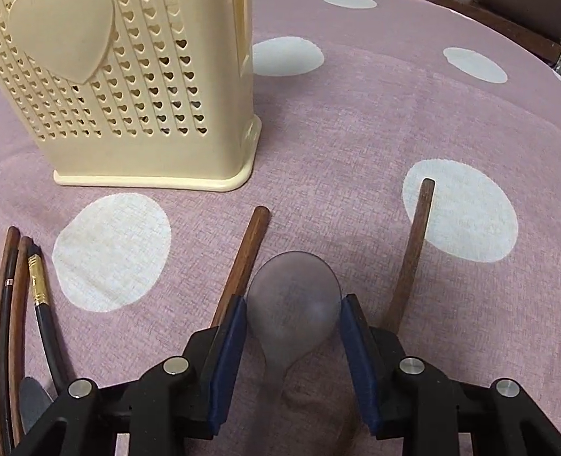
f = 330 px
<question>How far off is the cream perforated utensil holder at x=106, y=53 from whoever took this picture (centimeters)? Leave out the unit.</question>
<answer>10.1</answer>
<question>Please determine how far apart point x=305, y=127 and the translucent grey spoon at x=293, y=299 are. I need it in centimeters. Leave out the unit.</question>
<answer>11.0</answer>
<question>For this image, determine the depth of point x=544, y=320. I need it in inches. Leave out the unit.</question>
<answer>4.6</answer>
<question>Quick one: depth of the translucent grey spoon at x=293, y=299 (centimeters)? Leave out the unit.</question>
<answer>12.7</answer>
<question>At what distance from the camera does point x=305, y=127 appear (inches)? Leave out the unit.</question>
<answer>7.5</answer>
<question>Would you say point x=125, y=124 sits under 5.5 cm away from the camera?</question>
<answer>No.</answer>
